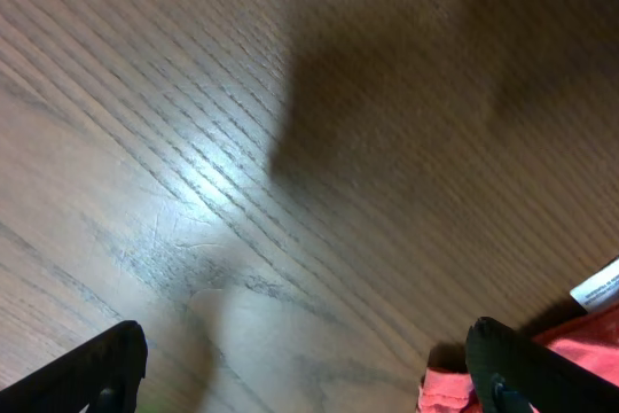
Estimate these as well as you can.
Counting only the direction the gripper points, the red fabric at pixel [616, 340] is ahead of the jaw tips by 4.0 cm.
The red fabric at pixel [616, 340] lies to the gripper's right.
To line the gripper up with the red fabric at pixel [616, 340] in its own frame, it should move 12.6 cm right and 4.2 cm down.
